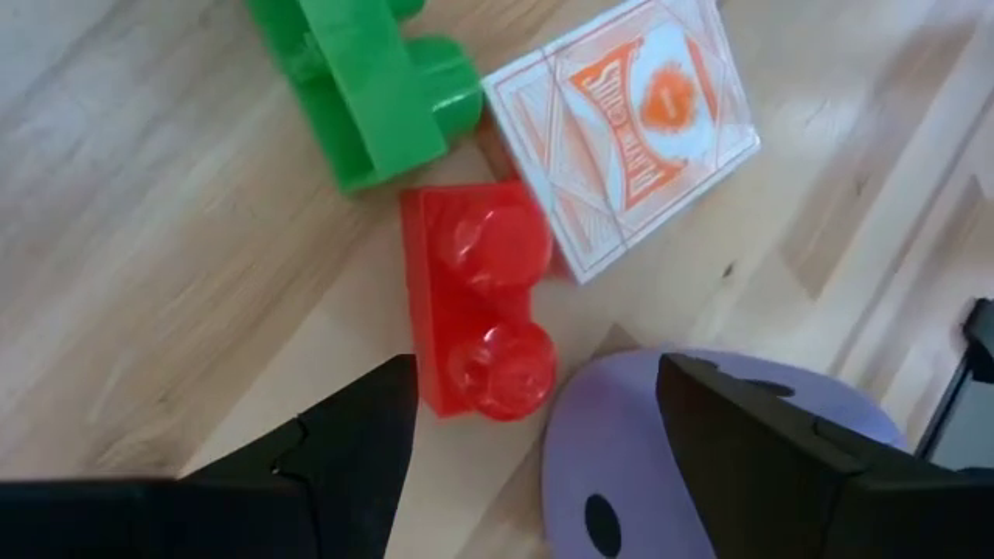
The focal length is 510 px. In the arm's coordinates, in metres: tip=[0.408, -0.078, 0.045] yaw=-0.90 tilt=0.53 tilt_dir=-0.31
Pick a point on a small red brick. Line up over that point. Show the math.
Small red brick: at (476, 302)
Where the gripper would land: (516, 359)
Offset right in the picture: about -0.007 m
Offset up in the picture: about 0.013 m
Picture right, in the arm's axes = (cos(yaw), sin(yaw)) = (cos(-0.90), sin(-0.90)) = (0.622, -0.783)
Picture up, in the arm's axes = (-sin(yaw), cos(yaw)) = (0.783, 0.622)
Move = offset right * picture right + offset up * picture up = -0.007 * (0.622, -0.783) + 0.013 * (0.783, 0.622) = (0.006, 0.014) m
Target = tip + move = (0.408, -0.078) + (0.006, 0.014) = (0.414, -0.064) m
Length of the move = sqrt(0.006^2 + 0.014^2) = 0.015 m
Lined up to begin with (within 0.02 m)? 0.015 < 0.02, so yes
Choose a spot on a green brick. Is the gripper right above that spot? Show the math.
Green brick: at (373, 86)
Where the gripper would land: (516, 359)
Offset right in the picture: about -0.033 m
Offset up in the picture: about 0.060 m
Picture right, in the arm's axes = (cos(yaw), sin(yaw)) = (cos(-0.90), sin(-0.90)) = (0.622, -0.783)
Picture up, in the arm's axes = (-sin(yaw), cos(yaw)) = (0.783, 0.622)
Move = offset right * picture right + offset up * picture up = -0.033 * (0.622, -0.783) + 0.060 * (0.783, 0.622) = (0.026, 0.063) m
Target = tip + move = (0.408, -0.078) + (0.026, 0.063) = (0.434, -0.015) m
Length of the move = sqrt(0.026^2 + 0.063^2) = 0.068 m
Lined up (within 0.02 m)? 0.068 >= 0.02, so no
